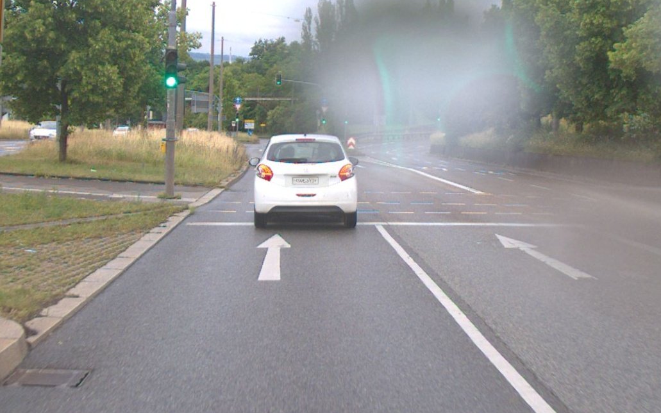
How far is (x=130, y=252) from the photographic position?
12739mm

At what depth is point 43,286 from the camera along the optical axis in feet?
31.3

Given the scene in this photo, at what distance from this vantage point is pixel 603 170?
40.8 metres

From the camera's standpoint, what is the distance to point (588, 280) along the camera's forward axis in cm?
1060

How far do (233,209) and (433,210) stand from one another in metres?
3.85

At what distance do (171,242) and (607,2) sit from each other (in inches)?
1142

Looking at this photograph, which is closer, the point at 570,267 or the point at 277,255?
the point at 570,267

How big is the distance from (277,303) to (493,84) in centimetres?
5208

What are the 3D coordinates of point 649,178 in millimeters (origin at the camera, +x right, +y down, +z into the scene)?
(10832, -923, 35468)

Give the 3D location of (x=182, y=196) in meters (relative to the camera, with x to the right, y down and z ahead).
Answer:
(-3.23, -0.21, 22.51)

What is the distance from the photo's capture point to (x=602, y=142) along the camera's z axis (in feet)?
138

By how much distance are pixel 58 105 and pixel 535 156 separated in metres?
27.7

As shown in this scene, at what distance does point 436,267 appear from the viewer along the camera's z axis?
11643mm

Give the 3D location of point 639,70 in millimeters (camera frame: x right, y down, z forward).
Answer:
(11953, -5023, 40045)

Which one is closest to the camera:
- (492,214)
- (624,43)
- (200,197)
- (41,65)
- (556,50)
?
(492,214)

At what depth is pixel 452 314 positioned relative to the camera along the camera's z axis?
876 centimetres

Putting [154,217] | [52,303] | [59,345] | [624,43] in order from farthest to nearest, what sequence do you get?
[624,43], [154,217], [52,303], [59,345]

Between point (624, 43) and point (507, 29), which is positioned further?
point (507, 29)

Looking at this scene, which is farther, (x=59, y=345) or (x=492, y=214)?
(x=492, y=214)

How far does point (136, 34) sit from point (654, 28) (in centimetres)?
1609

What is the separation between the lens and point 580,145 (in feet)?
147

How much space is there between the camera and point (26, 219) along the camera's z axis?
15.0m

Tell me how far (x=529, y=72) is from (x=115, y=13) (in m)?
24.8
